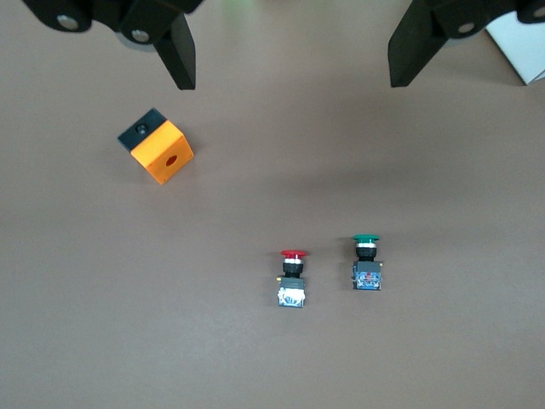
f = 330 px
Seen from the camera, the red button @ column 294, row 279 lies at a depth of 455 millimeters.
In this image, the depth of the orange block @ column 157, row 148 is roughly 458 millimeters.
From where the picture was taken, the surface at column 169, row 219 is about 506 millimeters away.
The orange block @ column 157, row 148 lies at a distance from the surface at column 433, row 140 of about 438 millimeters.
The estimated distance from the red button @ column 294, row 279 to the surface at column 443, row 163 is 310 millimeters.
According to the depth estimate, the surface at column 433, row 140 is 544 millimeters from the camera.
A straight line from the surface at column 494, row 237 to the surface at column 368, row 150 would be 232 millimeters long.
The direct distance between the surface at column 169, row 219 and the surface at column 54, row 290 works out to 190 millimeters.
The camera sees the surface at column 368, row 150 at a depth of 539 millimeters.
